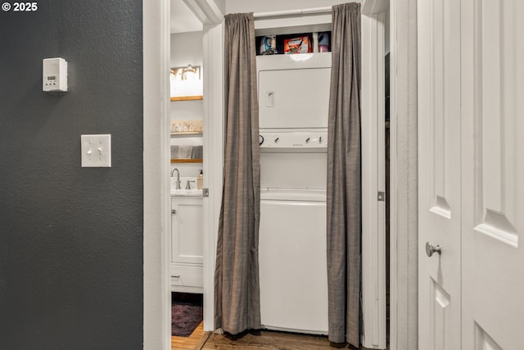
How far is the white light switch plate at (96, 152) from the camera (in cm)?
123.4
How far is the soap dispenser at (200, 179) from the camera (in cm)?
308.0
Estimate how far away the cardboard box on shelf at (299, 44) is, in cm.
225.6
